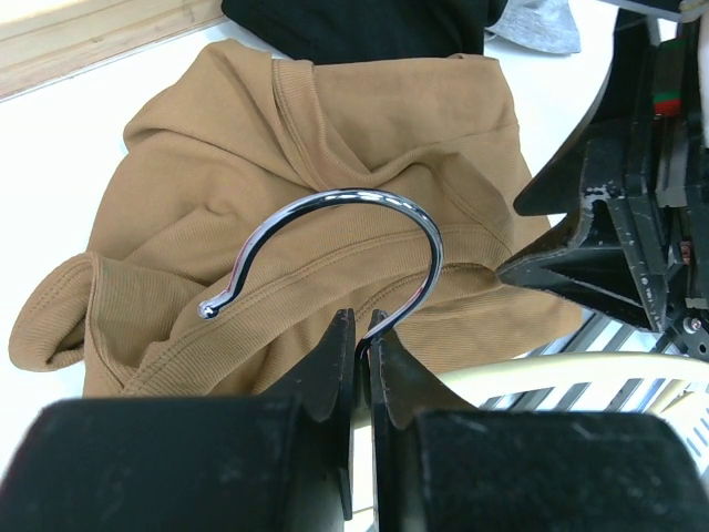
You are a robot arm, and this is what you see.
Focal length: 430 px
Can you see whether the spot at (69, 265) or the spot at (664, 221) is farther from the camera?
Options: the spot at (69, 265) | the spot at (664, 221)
the spot at (69, 265)
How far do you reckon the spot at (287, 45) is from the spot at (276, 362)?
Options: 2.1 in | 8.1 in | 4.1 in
8.1 in
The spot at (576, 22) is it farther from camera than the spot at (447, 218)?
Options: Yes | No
Yes
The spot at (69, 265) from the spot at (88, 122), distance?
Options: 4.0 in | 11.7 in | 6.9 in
4.0 in
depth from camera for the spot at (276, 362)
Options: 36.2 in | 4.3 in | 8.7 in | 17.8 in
8.7 in
